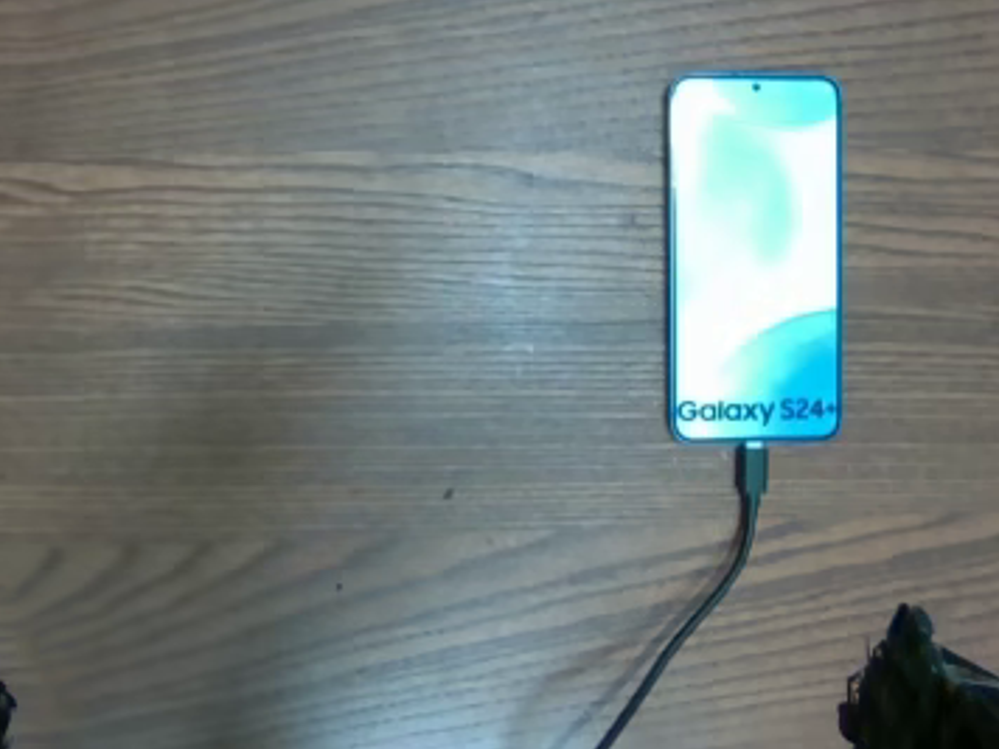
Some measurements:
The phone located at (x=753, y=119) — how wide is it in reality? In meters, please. Close to 0.075 m.
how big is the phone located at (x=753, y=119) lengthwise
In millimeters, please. That's around 157 mm.
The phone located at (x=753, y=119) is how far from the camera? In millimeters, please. I'd say 391 mm.
